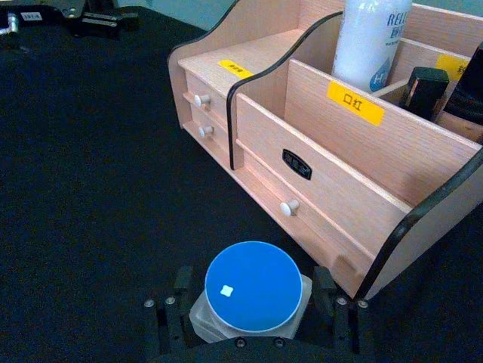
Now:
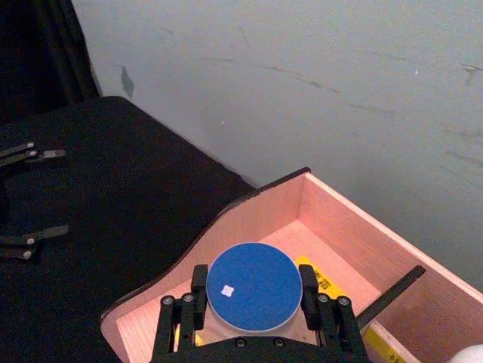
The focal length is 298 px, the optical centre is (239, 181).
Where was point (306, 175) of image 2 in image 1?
out of view
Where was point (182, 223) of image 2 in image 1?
hidden
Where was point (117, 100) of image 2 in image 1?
[138, 8]
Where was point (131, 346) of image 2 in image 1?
[190, 67]
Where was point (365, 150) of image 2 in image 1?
out of view
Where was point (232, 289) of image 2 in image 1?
moved
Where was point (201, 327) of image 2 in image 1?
on the gripper
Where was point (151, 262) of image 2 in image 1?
hidden
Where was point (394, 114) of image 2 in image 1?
out of view
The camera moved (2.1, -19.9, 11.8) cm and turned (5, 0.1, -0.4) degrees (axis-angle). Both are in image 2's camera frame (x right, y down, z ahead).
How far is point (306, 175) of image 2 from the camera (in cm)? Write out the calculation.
Same point in image 1: out of view, so can't triangulate
Depth by eye ≈ 24.8 cm
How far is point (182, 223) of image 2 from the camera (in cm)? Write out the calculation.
Same point in image 1: hidden, so can't triangulate
Depth by eye ≈ 39.5 cm
